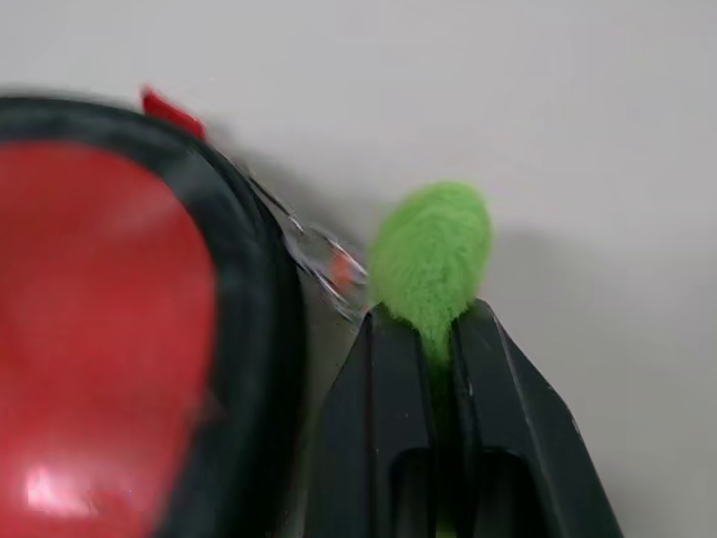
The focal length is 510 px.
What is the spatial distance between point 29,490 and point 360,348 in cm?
9.4

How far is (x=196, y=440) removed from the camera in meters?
0.11

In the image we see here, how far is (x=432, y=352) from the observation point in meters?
0.07

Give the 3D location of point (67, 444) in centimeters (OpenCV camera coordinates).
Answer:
(-6.8, 4.1, 11.8)

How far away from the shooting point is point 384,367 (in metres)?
0.07

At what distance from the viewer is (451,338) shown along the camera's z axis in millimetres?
73

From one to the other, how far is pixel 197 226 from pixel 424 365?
0.09 metres

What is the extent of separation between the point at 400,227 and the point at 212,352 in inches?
2.33

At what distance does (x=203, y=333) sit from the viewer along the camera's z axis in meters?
0.12

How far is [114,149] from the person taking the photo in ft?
0.50

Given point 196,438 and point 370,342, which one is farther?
point 196,438

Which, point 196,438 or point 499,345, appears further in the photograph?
point 196,438

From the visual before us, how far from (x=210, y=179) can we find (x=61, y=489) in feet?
0.27

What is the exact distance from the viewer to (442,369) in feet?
0.24

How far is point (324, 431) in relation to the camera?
62 millimetres

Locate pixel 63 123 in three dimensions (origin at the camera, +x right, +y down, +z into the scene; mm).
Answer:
(-92, -46, 157)

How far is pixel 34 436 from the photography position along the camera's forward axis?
4.71 inches

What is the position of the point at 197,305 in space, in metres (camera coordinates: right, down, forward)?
(-0.040, 0.009, 0.126)
